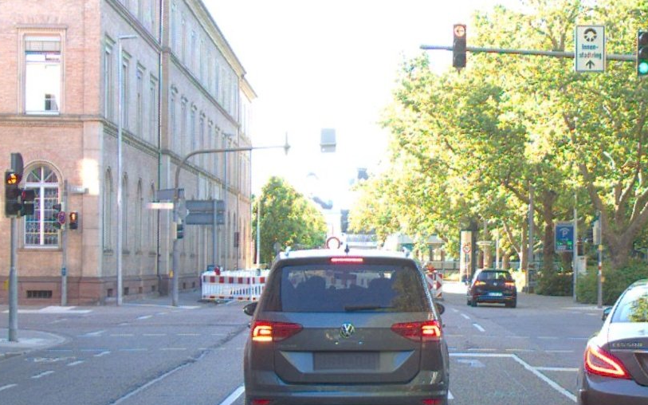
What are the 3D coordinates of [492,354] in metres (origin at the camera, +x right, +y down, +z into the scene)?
(2.88, 2.46, 21.73)

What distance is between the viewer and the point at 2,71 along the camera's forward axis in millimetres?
43635

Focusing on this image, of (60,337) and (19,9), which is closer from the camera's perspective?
(60,337)

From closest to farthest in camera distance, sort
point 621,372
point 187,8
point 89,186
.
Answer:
1. point 621,372
2. point 89,186
3. point 187,8

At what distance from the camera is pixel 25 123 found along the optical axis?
43468 mm

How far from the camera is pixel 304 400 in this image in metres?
10.5

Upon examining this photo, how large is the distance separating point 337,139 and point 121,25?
876 centimetres

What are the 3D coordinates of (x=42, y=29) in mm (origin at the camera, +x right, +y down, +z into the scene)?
(-9323, -5476, 43618)

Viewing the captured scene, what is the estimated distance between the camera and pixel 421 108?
227 feet

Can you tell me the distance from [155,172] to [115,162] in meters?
8.48

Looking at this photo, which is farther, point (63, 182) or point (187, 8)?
point (187, 8)

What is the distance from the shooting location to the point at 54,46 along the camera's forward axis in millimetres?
43767

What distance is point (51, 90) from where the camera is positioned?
43800 millimetres

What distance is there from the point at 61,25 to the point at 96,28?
1.14 m

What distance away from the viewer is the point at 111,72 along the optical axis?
46066 millimetres

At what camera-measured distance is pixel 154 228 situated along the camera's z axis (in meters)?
54.8

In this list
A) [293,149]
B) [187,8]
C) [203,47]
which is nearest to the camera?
[293,149]

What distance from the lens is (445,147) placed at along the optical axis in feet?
235

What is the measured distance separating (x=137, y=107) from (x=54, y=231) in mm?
6457

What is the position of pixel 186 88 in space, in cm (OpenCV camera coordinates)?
(-646, -515, 6179)

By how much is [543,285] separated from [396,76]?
13754 millimetres

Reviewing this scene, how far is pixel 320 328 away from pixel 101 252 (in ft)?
110

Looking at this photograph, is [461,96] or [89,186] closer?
[89,186]
